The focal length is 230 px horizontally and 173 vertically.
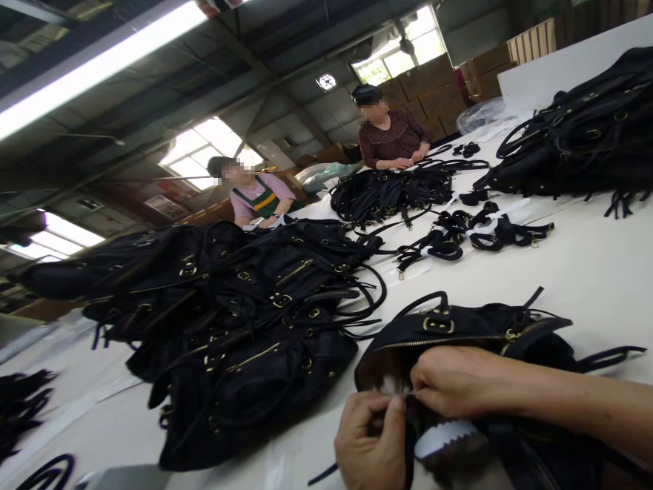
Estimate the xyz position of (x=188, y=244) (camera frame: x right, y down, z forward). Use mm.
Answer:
(-338, -3, 731)

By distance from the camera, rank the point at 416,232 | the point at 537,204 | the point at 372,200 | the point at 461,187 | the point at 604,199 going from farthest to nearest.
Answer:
the point at 372,200
the point at 461,187
the point at 416,232
the point at 537,204
the point at 604,199

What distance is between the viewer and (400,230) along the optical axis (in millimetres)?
743

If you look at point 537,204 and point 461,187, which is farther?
point 461,187

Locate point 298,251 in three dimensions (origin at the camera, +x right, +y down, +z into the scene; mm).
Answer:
(-67, 21, 666)

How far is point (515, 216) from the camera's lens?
0.481 m

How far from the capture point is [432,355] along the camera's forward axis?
8.85 inches

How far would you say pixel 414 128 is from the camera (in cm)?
140.6

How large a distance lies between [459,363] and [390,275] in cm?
37.2

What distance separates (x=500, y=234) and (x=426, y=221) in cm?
31.4

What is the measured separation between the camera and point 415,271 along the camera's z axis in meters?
0.528

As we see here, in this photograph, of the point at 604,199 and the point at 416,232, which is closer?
the point at 604,199

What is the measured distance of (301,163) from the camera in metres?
7.648

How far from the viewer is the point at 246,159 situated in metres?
8.192

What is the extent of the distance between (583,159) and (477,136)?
107.8 cm

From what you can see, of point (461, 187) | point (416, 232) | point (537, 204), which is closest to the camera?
point (537, 204)

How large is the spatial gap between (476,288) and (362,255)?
34.5 cm

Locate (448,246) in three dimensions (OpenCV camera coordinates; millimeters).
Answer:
(277, 5, 485)

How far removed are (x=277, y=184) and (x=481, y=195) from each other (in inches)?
56.24

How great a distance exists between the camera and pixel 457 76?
3.123 meters

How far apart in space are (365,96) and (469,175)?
927 mm

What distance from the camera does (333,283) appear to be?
0.601m
